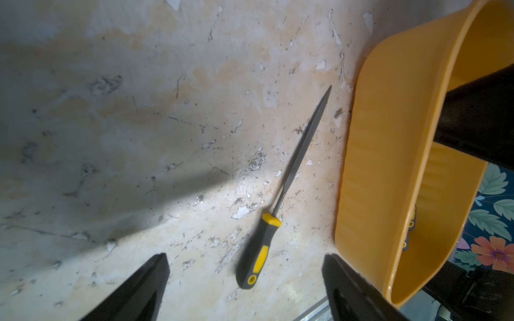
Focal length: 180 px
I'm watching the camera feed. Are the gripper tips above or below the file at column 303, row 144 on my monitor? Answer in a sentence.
In the photo, the gripper tips are below the file at column 303, row 144.
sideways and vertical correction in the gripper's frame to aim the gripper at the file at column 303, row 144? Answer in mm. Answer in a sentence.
Aligning the claw with the file at column 303, row 144 in the gripper's own frame takes 46 millimetres right and 31 millimetres up.
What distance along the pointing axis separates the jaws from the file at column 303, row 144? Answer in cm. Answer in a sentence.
Along the tool axis, the file at column 303, row 144 sits beyond the tool tip by 7.9 centimetres.
